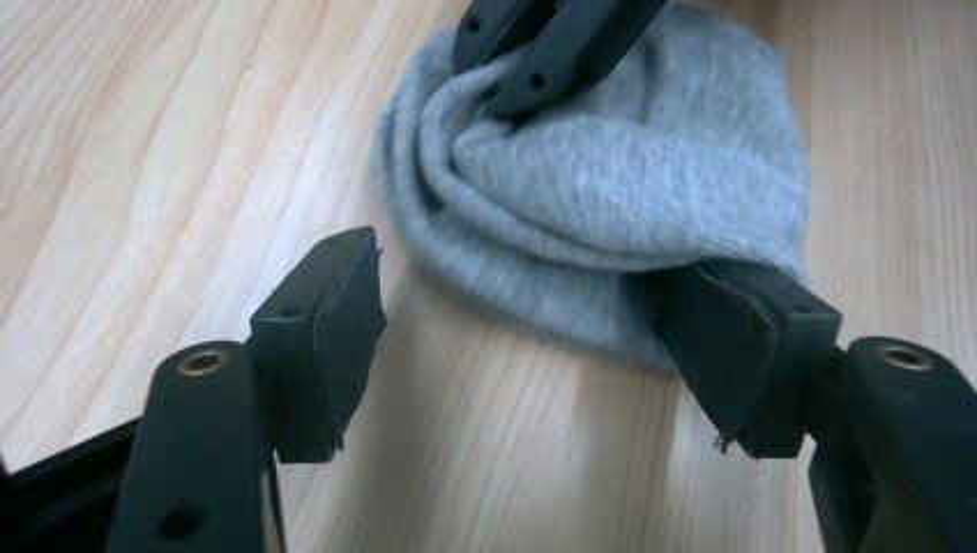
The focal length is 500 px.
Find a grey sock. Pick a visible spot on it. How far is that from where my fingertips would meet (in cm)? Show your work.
Where the fingertips would meet: at (533, 285), depth ≈ 11.2 cm
Grey sock: at (646, 178), depth ≈ 7.7 cm
Forward = object depth − fingertip depth = 7.7 − 11.2 = -3.5 cm
Right of the fingertips ≈ 1.4 cm
Down from the fingertips ≈ -1.7 cm
Distance = √(forward² + right² + down²) = √((-3.5)² + 1.4² + (-1.7)²) = 4.1 cm
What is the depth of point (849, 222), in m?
0.125
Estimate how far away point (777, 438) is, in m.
0.068
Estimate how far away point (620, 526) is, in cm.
9.2
